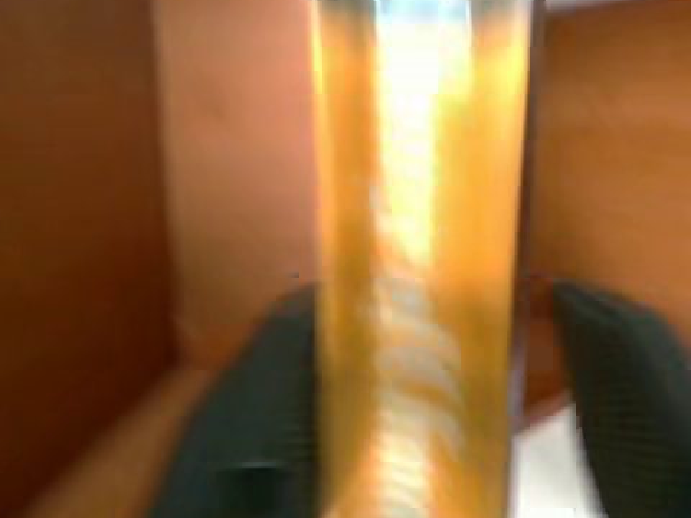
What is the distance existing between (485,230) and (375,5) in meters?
0.031

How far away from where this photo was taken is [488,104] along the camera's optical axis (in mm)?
69

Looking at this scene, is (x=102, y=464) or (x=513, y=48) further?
(x=102, y=464)

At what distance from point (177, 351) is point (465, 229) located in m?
0.222

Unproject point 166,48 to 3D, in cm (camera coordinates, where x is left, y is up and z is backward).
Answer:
(7.4, 8.8, -24.1)

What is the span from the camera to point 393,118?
0.229 ft

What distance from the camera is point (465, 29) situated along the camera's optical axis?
0.067 meters

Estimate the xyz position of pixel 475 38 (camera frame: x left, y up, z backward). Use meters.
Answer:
(-0.016, 0.027, -0.067)

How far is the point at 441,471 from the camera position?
0.252 feet

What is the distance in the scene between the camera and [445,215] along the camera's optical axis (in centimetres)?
7.1

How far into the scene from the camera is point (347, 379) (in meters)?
0.076

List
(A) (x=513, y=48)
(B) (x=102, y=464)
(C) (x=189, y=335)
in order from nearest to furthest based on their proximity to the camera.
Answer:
1. (A) (x=513, y=48)
2. (B) (x=102, y=464)
3. (C) (x=189, y=335)

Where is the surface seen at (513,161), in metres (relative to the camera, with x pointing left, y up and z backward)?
(-0.021, 0.012, -0.070)

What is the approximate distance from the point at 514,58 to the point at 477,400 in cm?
4.4

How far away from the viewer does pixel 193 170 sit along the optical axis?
25.1 centimetres

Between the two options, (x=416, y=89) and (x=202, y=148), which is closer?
(x=416, y=89)

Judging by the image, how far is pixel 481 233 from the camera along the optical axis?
0.071 m

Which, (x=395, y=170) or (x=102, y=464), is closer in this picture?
(x=395, y=170)

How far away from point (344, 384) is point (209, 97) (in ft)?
0.640

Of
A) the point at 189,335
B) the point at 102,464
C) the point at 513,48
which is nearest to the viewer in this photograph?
the point at 513,48

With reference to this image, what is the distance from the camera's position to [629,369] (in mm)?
68

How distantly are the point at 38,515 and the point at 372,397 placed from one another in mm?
151
